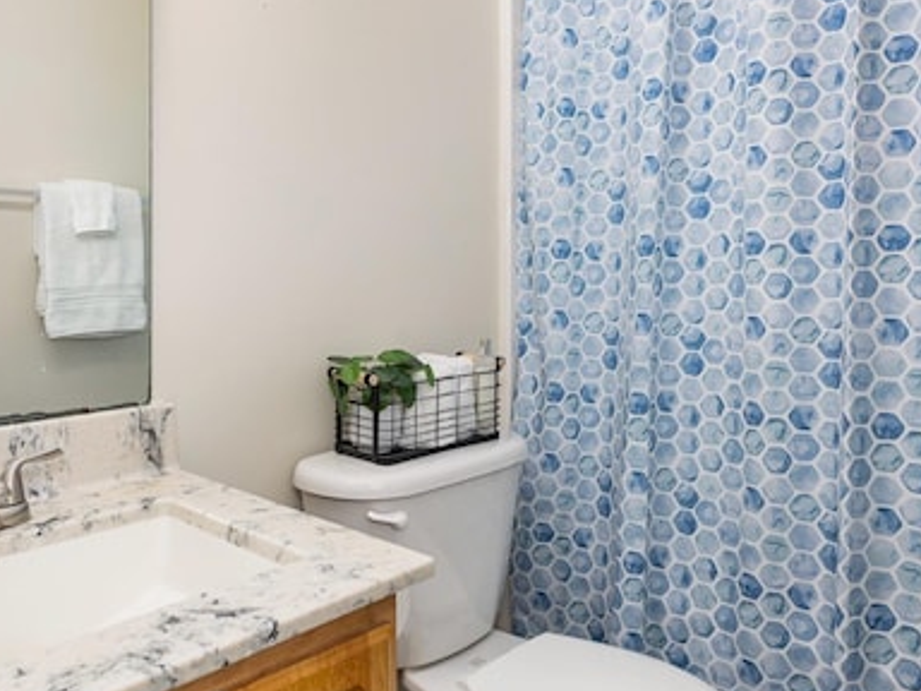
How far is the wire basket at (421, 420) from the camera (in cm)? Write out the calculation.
Opposite edges: (334, 427), (501, 387)
True size ≈ 32.4 cm
Apparent size = √((501 − 334)² + (427 − 387)²) = 172 px
Focal length ≈ 790 px
Distance = focal length × true size ÷ apparent size = 790 × 32.4 ÷ 172 = 148.8 cm
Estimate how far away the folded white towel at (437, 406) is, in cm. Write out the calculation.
Opposite edges: (436, 353), (436, 447)
True size ≈ 18.3 cm
Apparent size = 447 − 353 = 94 px
Distance = focal length × true size ÷ apparent size = 790 × 18.3 ÷ 94 = 153.8 cm
